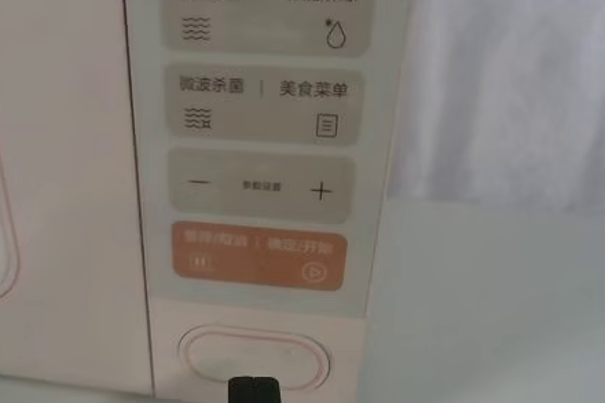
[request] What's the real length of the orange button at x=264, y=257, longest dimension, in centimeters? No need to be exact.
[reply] 6 cm
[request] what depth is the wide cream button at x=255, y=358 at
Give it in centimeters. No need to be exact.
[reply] 20 cm
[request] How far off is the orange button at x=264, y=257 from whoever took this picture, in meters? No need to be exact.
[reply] 0.18 m
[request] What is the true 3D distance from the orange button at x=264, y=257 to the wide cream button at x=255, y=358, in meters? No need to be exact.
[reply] 0.05 m
